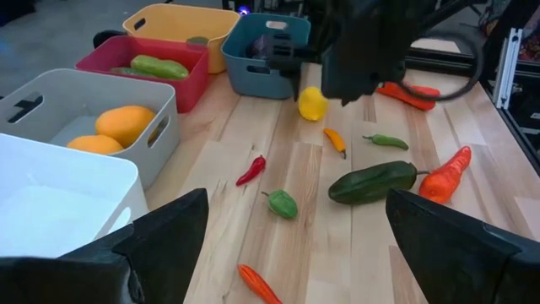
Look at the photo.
1. If a visual-servo error is the dark cucumber's pixel position minus the red chili at (251, 171)'s, does the x part of that error point right or left?
right
2. Is the horizontal gap from the carrot to the left edge bigger than half the image width?
yes
3. An arm moving in from the image's right side grabs the first object it reaches horizontally. Which is it, the red chili at (251, 171) or the carrot?
the carrot
4. If you cropped inward from the right edge of this photo, which would be cut off first, the dark cucumber or the small green pepper at (282, 203)?
the dark cucumber
